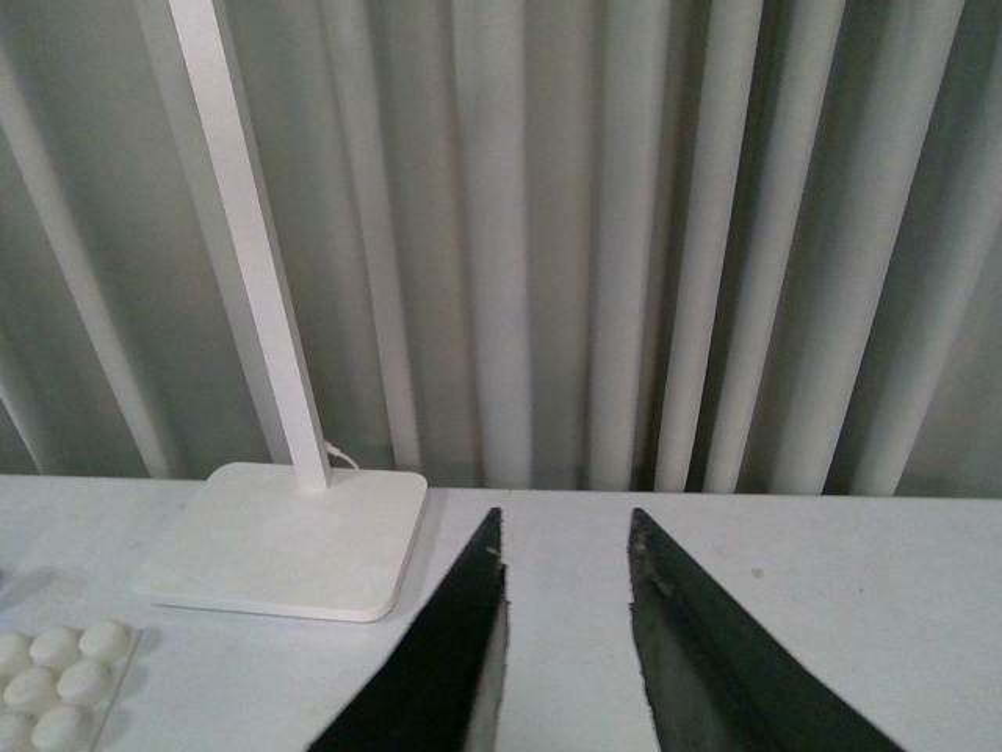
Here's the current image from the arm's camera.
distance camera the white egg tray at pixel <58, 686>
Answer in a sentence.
I'd say 38.7cm.
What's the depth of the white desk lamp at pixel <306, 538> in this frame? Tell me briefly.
Around 50.7cm.
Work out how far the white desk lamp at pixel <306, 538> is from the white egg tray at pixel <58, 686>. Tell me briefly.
approx 18.0cm
